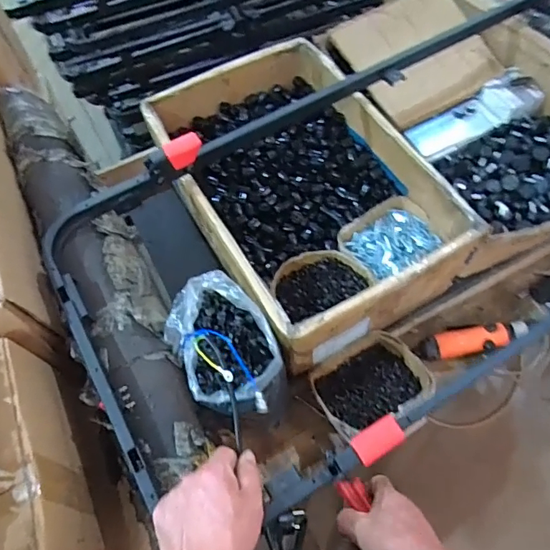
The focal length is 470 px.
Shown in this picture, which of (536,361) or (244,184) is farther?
(536,361)

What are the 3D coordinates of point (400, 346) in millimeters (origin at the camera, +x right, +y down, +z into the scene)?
(200, 113, 746)

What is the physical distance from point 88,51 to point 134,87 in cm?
16.1

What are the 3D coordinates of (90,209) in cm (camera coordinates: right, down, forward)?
(-26.9, -9.6, 68.3)

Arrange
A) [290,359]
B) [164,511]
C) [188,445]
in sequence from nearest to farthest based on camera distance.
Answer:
[164,511] < [188,445] < [290,359]

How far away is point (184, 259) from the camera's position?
90.0cm

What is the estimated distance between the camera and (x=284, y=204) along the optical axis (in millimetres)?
900

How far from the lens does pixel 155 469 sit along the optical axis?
0.538 meters

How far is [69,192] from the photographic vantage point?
741 mm

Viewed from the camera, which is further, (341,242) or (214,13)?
(214,13)

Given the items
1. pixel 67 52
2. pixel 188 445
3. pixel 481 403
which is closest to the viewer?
pixel 188 445

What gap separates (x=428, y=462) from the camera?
1367 millimetres

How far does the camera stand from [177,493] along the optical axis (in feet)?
1.539

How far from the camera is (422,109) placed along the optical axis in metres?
0.905

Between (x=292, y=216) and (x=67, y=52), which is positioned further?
(x=67, y=52)

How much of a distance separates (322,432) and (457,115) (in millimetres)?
655

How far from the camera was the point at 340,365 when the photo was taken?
0.769 m

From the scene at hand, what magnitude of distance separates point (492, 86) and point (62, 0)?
1.056 meters

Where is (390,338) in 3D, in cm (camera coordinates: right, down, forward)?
(18.5, 10.2, 75.3)

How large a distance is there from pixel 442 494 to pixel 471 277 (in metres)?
0.798

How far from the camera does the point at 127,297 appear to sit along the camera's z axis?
0.653 m

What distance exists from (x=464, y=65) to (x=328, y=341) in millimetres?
650

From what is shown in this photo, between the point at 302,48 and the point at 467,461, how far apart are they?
117.7cm
